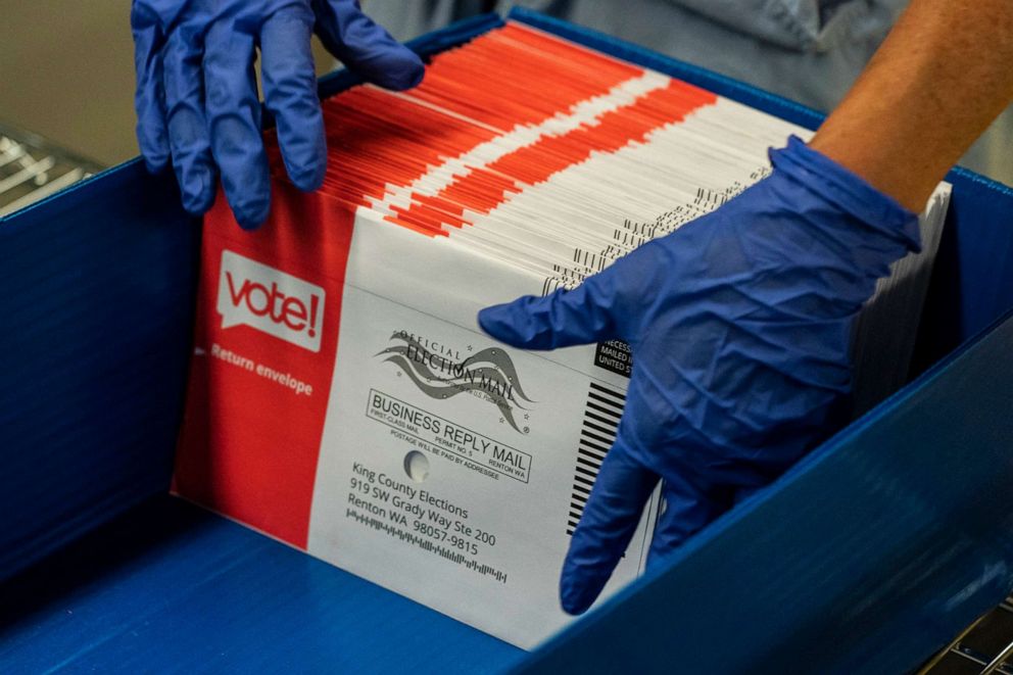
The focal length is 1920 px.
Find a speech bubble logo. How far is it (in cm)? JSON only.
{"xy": [270, 301], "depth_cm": 92.7}
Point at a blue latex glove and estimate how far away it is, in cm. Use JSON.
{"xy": [720, 350], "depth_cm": 79.3}
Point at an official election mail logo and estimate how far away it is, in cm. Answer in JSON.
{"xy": [457, 372], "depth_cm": 88.3}
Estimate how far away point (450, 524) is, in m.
0.917
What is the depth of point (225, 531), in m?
0.978
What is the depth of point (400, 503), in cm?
92.6
